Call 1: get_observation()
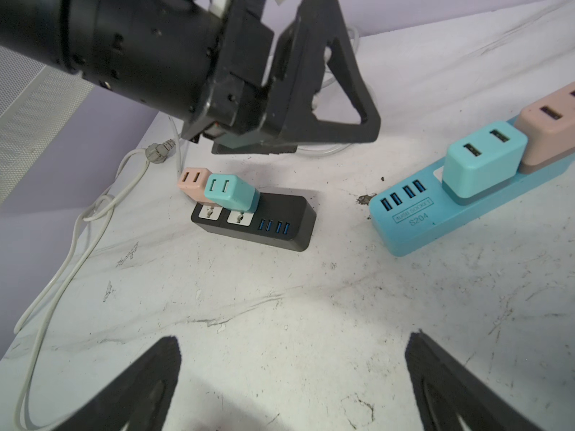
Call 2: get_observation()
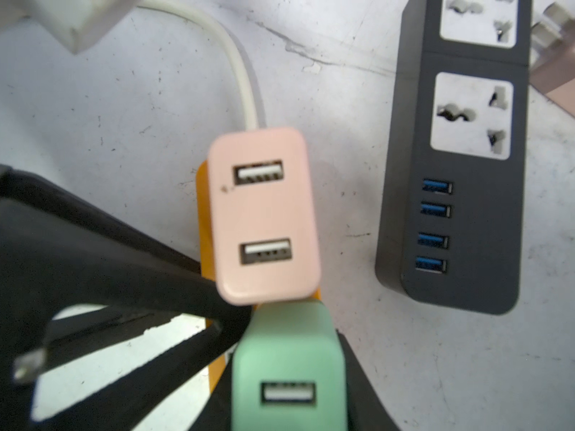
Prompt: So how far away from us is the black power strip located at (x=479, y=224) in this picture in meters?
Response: Roughly 0.101 meters from the viewpoint.

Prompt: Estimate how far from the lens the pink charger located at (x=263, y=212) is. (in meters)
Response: 0.058 meters from the camera.

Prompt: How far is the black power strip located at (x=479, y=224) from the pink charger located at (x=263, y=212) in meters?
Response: Just about 0.097 meters.

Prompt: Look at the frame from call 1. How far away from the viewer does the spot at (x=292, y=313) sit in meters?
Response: It's 0.243 meters away.

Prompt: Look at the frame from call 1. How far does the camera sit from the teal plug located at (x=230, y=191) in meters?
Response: 0.242 meters or so.

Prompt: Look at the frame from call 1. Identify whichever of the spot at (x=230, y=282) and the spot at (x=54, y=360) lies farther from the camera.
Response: The spot at (x=54, y=360) is further away.

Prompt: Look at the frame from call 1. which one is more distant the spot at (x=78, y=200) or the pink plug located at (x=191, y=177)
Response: The spot at (x=78, y=200), I'd say.

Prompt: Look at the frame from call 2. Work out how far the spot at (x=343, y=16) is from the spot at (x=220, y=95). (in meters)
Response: Around 0.087 meters, point to point.

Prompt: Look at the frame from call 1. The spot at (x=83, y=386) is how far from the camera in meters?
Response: It's 0.313 meters away.

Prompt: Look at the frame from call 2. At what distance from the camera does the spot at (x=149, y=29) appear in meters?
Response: It's 0.146 meters away.

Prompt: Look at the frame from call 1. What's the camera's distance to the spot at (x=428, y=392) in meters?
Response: 0.082 meters from the camera.

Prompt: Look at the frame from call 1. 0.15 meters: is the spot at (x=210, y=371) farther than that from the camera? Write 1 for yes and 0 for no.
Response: 1

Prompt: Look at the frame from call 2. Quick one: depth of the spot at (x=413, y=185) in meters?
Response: It's 0.103 meters away.

